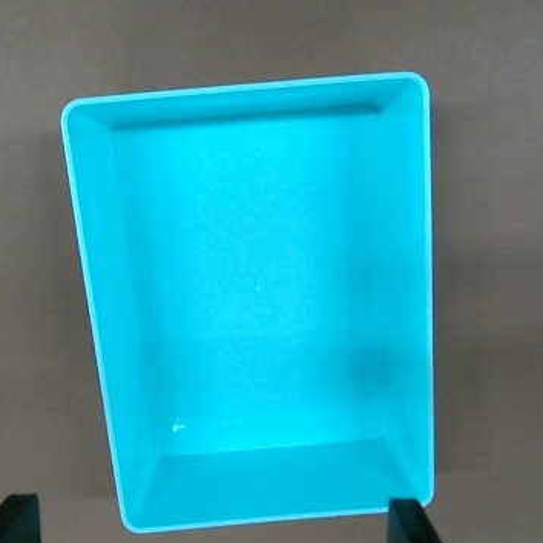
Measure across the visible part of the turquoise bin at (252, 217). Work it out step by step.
Physical size ≈ 21.4 cm
Opposite edges: (90, 317), (431, 287)
Size in the image = √((431 - 90)² + (317 - 287)²) = 342 px
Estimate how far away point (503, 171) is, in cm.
43.5
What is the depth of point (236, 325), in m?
0.458
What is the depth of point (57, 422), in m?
0.472
